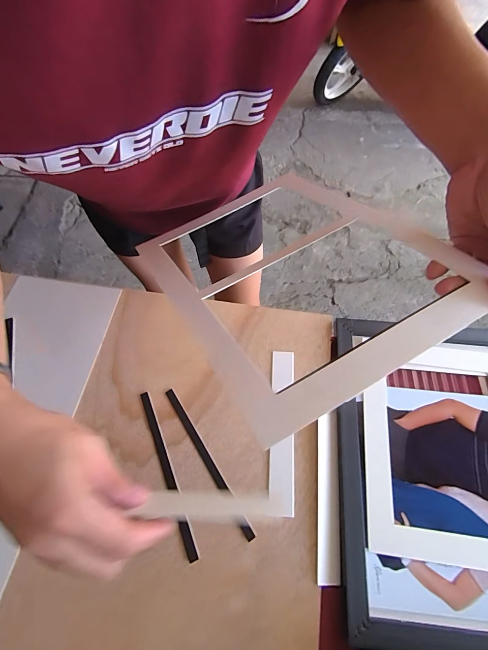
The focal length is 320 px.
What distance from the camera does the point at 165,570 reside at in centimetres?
29.9

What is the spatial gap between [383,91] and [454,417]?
1.138 ft

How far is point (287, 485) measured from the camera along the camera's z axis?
0.326 meters

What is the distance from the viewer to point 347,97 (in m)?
1.982

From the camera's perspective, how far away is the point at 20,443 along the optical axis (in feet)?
0.646

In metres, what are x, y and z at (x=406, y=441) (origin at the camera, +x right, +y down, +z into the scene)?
(0.177, 0.127, 0.346)

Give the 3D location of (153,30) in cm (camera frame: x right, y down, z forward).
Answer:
(-5.6, -18.3, 19.7)

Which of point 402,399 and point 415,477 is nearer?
point 415,477

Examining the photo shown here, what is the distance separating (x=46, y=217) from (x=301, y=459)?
68.11 inches

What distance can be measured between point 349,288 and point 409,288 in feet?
0.848

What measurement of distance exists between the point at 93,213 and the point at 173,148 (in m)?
0.320

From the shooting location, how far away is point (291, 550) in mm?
302

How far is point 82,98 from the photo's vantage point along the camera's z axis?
0.691 ft

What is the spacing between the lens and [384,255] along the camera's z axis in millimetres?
1419

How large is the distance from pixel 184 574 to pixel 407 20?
521 mm

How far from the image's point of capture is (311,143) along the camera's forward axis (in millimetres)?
1744

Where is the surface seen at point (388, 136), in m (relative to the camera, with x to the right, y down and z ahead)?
(0.806, -1.050, 1.771)

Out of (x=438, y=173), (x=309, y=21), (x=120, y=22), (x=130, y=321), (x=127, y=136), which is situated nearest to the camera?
(x=120, y=22)

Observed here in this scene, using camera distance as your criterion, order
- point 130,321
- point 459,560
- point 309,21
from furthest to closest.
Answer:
1. point 130,321
2. point 459,560
3. point 309,21

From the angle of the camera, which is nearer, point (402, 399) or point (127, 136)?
point (127, 136)

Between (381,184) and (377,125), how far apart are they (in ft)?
1.487

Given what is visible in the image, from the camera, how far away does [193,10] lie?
7.73 inches

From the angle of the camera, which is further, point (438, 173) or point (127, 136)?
point (438, 173)
